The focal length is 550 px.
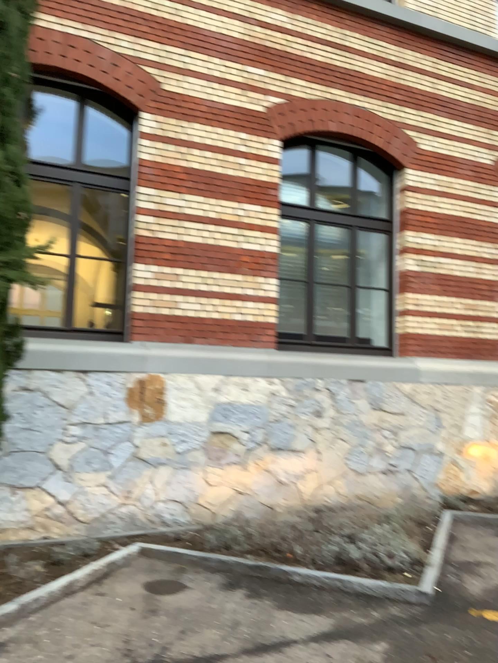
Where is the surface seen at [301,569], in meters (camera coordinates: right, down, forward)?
(0.38, 1.77, 3.99)

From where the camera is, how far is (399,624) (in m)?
3.27

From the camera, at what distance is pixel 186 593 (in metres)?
3.79

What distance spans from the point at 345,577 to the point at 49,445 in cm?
273

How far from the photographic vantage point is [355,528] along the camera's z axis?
450cm

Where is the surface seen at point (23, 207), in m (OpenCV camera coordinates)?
(-1.48, -0.77, 3.66)

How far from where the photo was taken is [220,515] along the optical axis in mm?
4828

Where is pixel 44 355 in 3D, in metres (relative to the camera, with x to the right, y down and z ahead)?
(-1.83, 0.27, 4.97)

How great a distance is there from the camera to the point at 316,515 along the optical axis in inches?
185

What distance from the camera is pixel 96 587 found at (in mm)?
3865

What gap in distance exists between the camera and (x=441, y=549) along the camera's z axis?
4336mm

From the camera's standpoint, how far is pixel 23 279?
141 inches

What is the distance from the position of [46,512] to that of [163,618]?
6.25 ft

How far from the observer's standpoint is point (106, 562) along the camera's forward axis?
4242 millimetres
